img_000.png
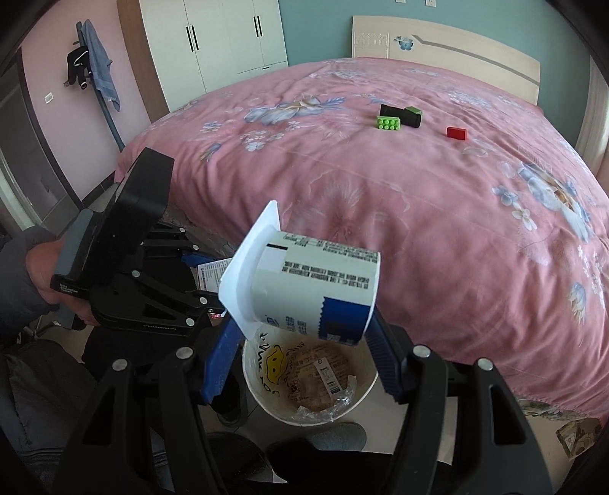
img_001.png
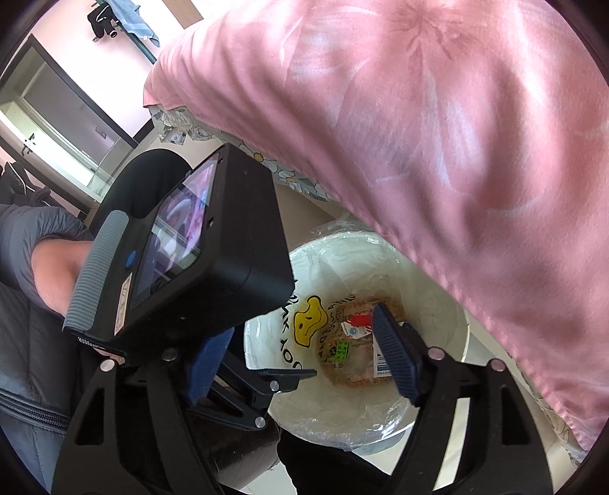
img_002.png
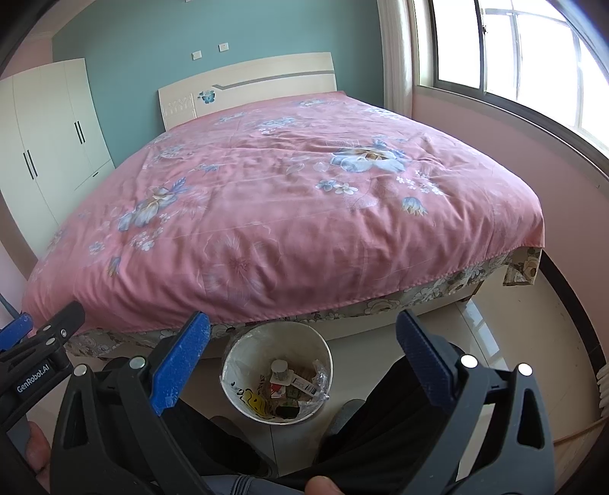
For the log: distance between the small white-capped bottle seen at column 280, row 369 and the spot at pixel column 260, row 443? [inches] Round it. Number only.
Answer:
11
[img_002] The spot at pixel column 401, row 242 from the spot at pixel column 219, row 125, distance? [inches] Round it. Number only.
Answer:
58
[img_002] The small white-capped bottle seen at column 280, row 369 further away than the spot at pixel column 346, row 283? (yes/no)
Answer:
Yes
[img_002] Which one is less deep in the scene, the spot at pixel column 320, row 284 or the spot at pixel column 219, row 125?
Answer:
spot at pixel column 320, row 284
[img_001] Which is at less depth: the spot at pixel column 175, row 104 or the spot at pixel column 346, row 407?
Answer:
spot at pixel column 346, row 407
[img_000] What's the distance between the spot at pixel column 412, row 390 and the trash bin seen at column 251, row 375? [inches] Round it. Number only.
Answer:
16
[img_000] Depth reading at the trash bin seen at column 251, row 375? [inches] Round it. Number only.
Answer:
15
